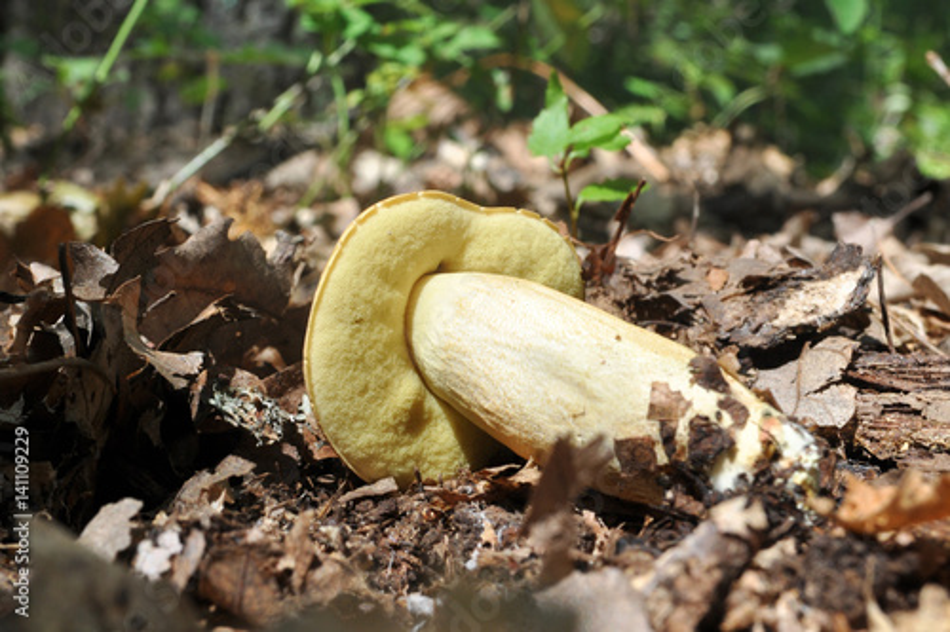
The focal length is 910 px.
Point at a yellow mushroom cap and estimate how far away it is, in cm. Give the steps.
Position in the image: (377, 325)
Opposite edges: (346, 462), (472, 204)
Size in pixels = sqrt((472 - 346)^2 + (462 - 204)^2) = 287 px
Actual size: about 6.7 cm
Distance from the camera = focal length * actual size / size in pixels = 910 * 6.7 / 287 = 21.2 cm
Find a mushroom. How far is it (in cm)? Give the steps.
Position in the image: (510, 359)
Opposite edges: (316, 295), (817, 458)
Size in pixels = sqrt((817 - 316)^2 + (458 - 295)^2) = 527 px
Actual size: about 11.9 cm
Distance from the camera = focal length * actual size / size in pixels = 910 * 11.9 / 527 = 20.5 cm
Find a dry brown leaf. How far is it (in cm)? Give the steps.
Position in the image: (211, 279)
Opposite edges: (149, 297), (285, 262)
Size in pixels = sqrt((285 - 149)^2 + (297 - 262)^2) = 140 px
Actual size: about 3.5 cm
Distance from the camera = focal length * actual size / size in pixels = 910 * 3.5 / 140 = 22.8 cm
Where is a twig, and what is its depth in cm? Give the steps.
Position in the image: (578, 99)
Opposite edges: (489, 55), (669, 175)
Size in pixels = sqrt((669 - 489)^2 + (175 - 55)^2) = 216 px
Actual size: about 9.0 cm
Distance from the camera = focal length * actual size / size in pixels = 910 * 9.0 / 216 = 37.9 cm
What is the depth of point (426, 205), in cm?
20.7
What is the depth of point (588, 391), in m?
0.192
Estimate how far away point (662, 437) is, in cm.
18.5
